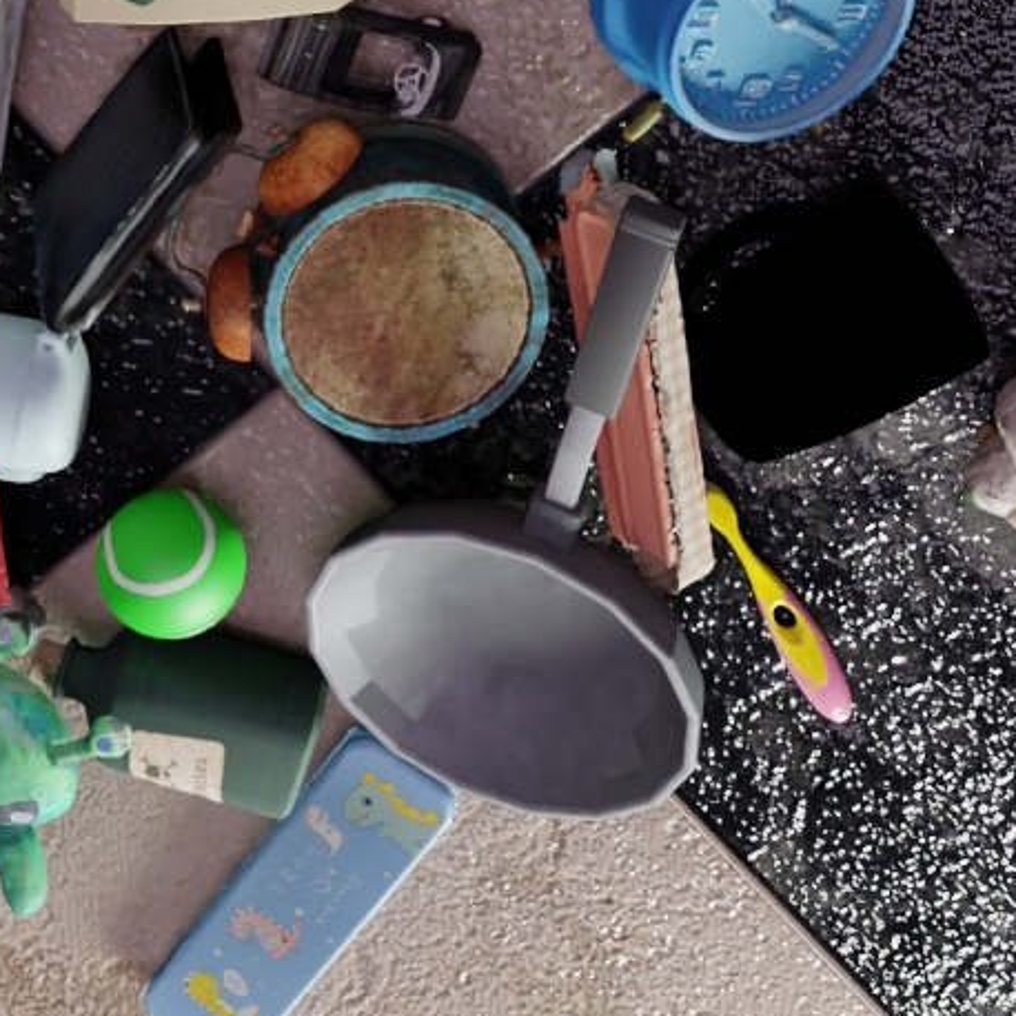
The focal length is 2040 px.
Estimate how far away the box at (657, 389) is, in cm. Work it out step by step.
Edges: (596, 151), (677, 591)
Actual size ≈ 18.2 cm
Size in the image = √((677 − 596)² + (591 − 151)²) = 447 px
Distance = focal length × actual size ÷ size in the image = 2040 × 18.2 ÷ 447 = 83.1 cm
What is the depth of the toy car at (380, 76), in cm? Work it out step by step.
Edges: (267, 43), (474, 77)
Actual size ≈ 8.3 cm
Size in the image = √((474 − 267)² + (77 − 43)²) = 210 px
Distance = focal length × actual size ÷ size in the image = 2040 × 8.3 ÷ 210 = 80.6 cm
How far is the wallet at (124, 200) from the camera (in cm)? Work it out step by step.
Edges: (225, 53), (39, 299)
Actual size ≈ 12.4 cm
Size in the image = √((225 − 39)² + (299 − 53)²) = 308 px
Distance = focal length × actual size ÷ size in the image = 2040 × 12.4 ÷ 308 = 82.1 cm
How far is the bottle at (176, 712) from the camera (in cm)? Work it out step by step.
Edges: (58, 667), (316, 744)
Actual size ≈ 12.2 cm
Size in the image = √((316 − 58)² + (744 − 667)²) = 269 px
Distance = focal length × actual size ÷ size in the image = 2040 × 12.2 ÷ 269 = 92.5 cm
